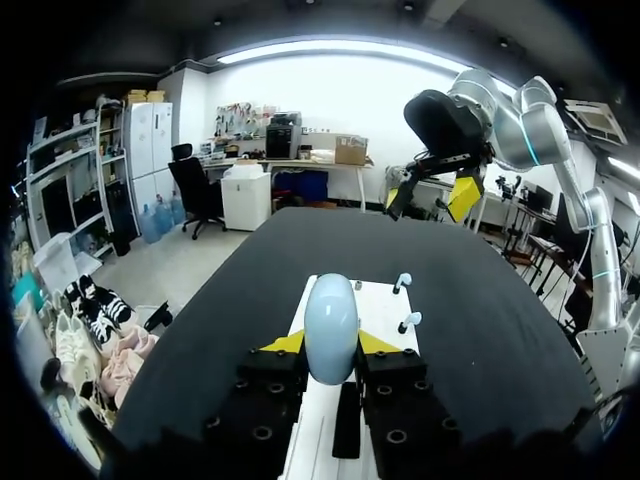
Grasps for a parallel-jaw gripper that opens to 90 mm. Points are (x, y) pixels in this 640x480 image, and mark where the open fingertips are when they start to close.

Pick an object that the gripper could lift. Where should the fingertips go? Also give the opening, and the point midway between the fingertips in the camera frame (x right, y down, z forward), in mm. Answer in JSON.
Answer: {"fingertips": [[387, 323], [427, 333]], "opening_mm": 55, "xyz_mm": [91, 96, 242]}

